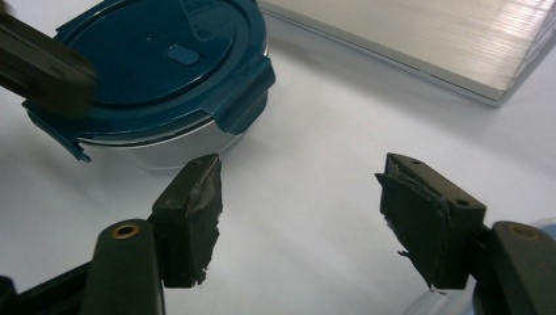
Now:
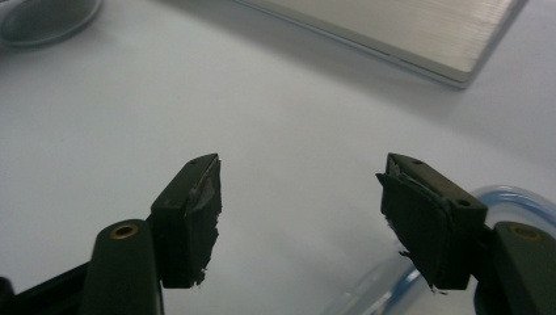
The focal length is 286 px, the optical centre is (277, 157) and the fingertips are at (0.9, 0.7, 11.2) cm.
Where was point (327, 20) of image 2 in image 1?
[354, 33]
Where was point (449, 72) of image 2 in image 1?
[482, 90]
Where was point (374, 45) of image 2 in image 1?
[403, 59]
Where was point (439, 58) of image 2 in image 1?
[472, 75]
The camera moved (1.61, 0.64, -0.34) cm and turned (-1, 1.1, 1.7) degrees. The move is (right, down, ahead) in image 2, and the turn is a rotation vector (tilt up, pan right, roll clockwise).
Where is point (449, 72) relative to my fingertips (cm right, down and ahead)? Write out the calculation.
Same point in image 1: (482, 90)
Lens distortion: small
Corrected for the turn = (482, 90) rotated by (1, -1.1, -1.7) degrees = (473, 80)
Parallax in x = 473 - 449 = 24 px
Pixels from centre = 473 - 277 = 196 px
Depth = (focal length * move right - pixels from centre * move ahead) / parallax = (286 * 1.61 - 196 * (-0.34)) / 24 = (460.46 - (-66.64)) / 24 = 527.1 / 24 = 22.0 cm
Right of the camera = (x - centre x) * depth / focal length = (449 - 277) * 22.0 / 286 = 13.2 cm
Down from the camera = (y - centre y) * depth / focal length = (72 - 157) * 22.0 / 286 = -6.5 cm
Offset = (right, down, depth) - fingertips = (13.2, -6.5, 22.0) - (0.9, 0.7, 11.2) = (12.3, -7.2, 10.8) cm
Between the fingers? no
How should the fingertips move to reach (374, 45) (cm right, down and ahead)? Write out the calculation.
Same point in image 1: (403, 59)
Lens distortion: small
Corrected for the turn = (403, 59) rotated by (1, -1.1, -1.7) degrees = (394, 51)
Parallax in x = 394 - 374 = 20 px
Pixels from centre = 394 - 277 = 117 px
Depth = (focal length * move right - pixels from centre * move ahead) / parallax = (286 * 1.61 - 117 * (-0.34)) / 20 = (460.46 - (-39.78)) / 20 = 500.24 / 20 = 25.0 cm
Right of the camera = (x - centre x) * depth / focal length = (374 - 277) * 25.0 / 286 = 8.5 cm
Down from the camera = (y - centre y) * depth / focal length = (45 - 157) * 25.0 / 286 = -9.8 cm
Offset = (right, down, depth) - fingertips = (8.5, -9.8, 25.0) - (0.9, 0.7, 11.2) = (7.6, -10.5, 13.8) cm
Between the fingers? no
